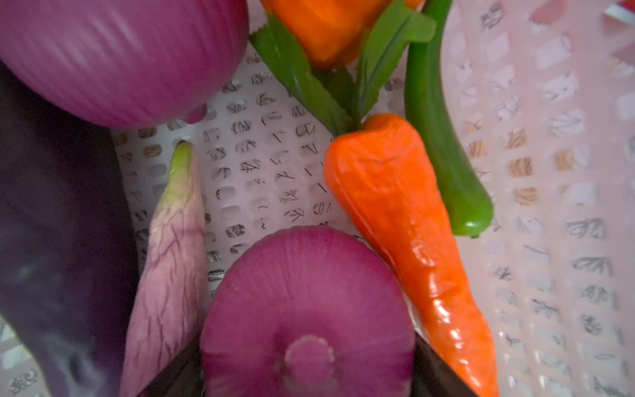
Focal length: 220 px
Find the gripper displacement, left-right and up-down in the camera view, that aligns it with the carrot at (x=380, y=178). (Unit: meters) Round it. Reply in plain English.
Before approaching the carrot at (x=380, y=178), the arm must first move 0.02 metres right and 0.06 metres up.
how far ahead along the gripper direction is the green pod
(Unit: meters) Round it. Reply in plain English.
The remaining forward travel before the fingers are even with the green pod is 0.02 metres.
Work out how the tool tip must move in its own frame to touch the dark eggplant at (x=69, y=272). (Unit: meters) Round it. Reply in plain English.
Using the gripper's own axes, the move from the fingertips to the dark eggplant at (x=69, y=272) is 0.09 metres left, 0.03 metres up and 0.00 metres forward.
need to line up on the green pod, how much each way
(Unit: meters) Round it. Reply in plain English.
To aim the arm at the green pod, jog it 0.06 metres right and 0.05 metres up.
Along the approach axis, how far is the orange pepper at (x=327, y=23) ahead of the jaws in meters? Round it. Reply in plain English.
Along where the gripper points, the separation between its tips and the orange pepper at (x=327, y=23) is 0.02 metres.
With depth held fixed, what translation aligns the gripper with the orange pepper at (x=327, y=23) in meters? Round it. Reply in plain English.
The planar move that aligns the end effector with the orange pepper at (x=327, y=23) is 0.01 metres right and 0.10 metres up.
